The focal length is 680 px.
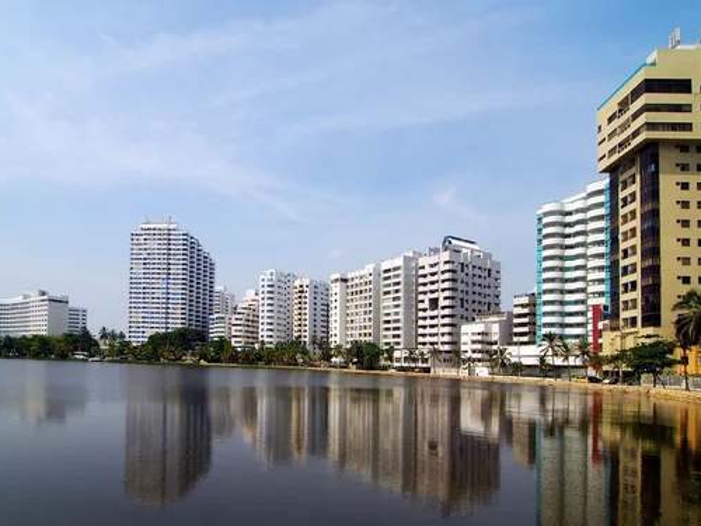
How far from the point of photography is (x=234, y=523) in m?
21.9

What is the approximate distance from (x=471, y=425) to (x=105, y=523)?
33.2 meters

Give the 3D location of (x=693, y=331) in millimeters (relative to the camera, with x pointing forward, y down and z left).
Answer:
(79458, 8085, -40241)

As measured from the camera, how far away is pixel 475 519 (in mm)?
23148

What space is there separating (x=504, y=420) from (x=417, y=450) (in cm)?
1997

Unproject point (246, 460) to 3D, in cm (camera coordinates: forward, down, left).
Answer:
(3311, 969, 512)

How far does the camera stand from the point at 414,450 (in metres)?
37.0

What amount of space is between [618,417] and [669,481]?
1244 inches

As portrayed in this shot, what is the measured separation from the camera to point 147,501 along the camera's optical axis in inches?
972

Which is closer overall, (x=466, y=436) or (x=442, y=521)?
(x=442, y=521)

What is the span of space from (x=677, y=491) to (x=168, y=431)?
29.4 m

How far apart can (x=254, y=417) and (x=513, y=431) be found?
19.6 metres

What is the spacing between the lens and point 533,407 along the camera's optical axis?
69.8 metres

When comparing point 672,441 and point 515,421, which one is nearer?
point 672,441

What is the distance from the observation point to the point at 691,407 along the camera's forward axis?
69.9 meters

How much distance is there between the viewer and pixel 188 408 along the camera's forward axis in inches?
2277

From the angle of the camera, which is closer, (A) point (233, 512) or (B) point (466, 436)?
(A) point (233, 512)

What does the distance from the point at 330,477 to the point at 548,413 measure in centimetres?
3846

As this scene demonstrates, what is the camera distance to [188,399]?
68.7m

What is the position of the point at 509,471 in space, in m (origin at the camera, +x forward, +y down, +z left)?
(31.44, 9.72, -7.39)

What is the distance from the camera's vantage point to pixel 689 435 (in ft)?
146

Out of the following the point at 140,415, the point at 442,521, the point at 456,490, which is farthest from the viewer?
the point at 140,415

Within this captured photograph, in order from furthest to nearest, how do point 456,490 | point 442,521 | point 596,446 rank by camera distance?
point 596,446 → point 456,490 → point 442,521
